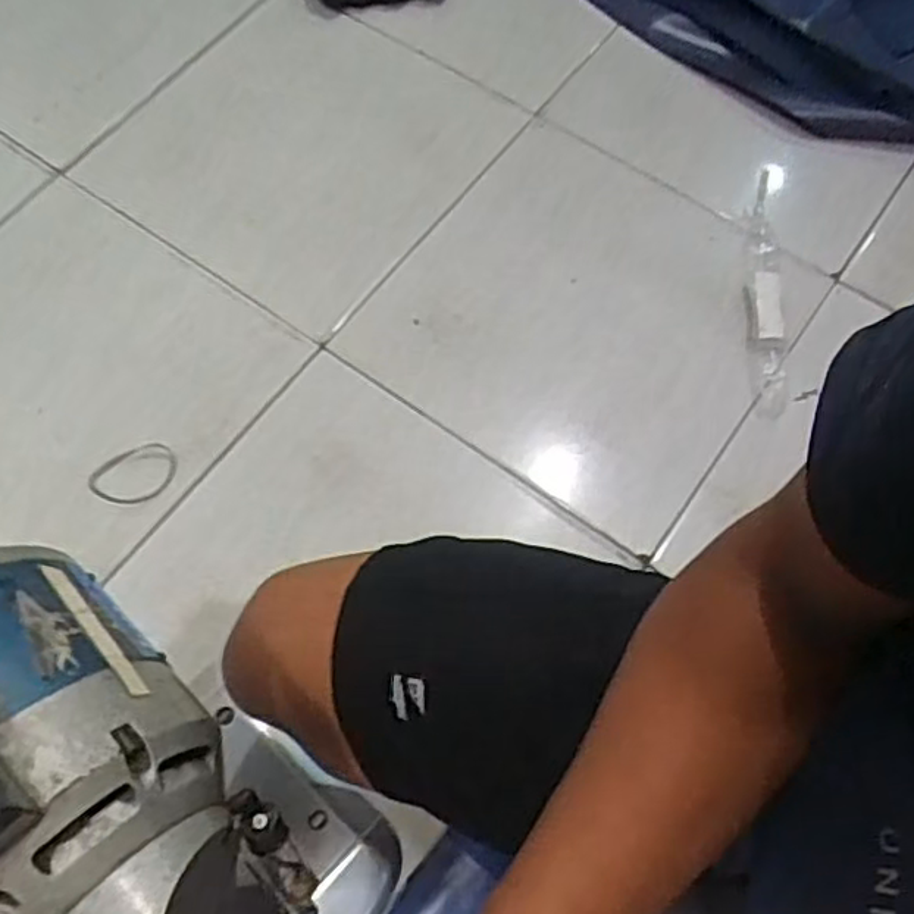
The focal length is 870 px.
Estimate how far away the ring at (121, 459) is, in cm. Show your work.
Edges: (93, 494), (177, 456)
Actual span ≈ 9.0 cm
Span in pixels = √((177 − 93)² + (494 − 456)²) = 92 px
Depth = focal length × actual span / span in pixels = 870 × 9.0 / 92 = 85.1 cm
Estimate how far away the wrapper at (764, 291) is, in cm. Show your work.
Edges: (759, 171), (776, 416)
Actual span ≈ 26.9 cm
Span in pixels = √((776 − 759)² + (416 − 171)²) = 246 px
Depth = focal length × actual span / span in pixels = 870 × 26.9 / 246 = 95.1 cm
